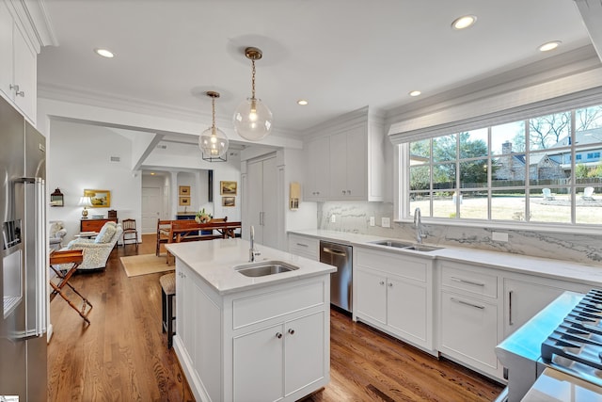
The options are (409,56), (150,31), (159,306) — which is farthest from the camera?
(159,306)

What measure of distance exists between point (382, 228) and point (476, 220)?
1.07 metres

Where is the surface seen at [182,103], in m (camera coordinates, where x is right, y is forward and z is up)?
(-1.36, 3.14, 1.11)

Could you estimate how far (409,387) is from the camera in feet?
6.69

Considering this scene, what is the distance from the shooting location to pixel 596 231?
208cm

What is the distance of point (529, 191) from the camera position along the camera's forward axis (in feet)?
8.22

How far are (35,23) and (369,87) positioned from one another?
2.52 m

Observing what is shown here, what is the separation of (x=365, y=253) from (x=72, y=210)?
8.79 m

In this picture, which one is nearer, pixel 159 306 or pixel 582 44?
pixel 582 44

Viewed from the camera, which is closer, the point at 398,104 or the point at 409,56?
the point at 409,56

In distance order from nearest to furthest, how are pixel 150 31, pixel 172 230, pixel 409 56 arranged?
pixel 150 31
pixel 409 56
pixel 172 230

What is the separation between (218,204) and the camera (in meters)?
9.46

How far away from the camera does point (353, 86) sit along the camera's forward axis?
2730 mm

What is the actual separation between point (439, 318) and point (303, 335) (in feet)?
4.35

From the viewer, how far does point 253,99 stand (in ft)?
6.75

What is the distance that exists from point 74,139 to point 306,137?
7542 mm

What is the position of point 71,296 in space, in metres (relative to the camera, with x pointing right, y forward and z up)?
(-3.32, 4.00, -1.38)

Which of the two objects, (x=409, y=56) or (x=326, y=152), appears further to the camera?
(x=326, y=152)

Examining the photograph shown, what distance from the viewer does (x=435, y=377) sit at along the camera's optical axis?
216 cm

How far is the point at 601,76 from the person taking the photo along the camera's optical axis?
1945mm

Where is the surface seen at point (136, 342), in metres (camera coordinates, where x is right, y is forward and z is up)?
(-1.60, 2.70, -1.38)

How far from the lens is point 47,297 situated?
267 cm

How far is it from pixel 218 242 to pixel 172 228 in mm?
3125
